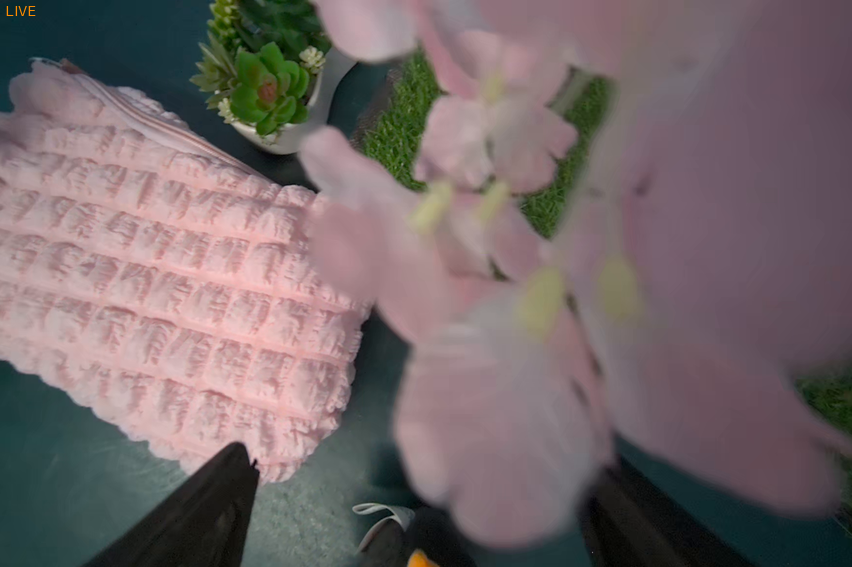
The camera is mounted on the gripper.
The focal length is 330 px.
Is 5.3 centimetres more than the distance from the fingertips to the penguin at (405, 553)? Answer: No.
